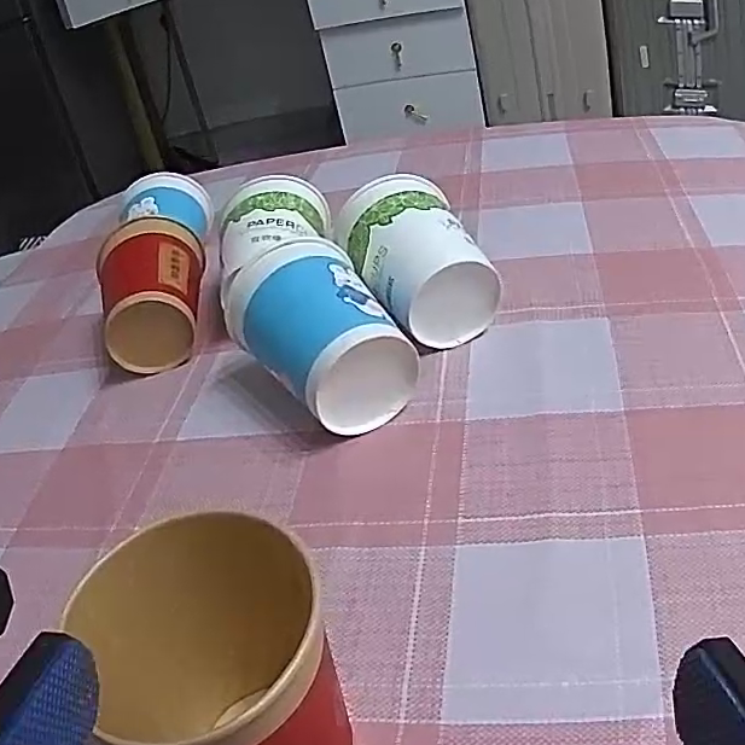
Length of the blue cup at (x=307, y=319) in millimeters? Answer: 101
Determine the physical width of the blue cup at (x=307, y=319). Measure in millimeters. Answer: 57
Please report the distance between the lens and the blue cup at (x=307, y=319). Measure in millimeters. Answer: 324
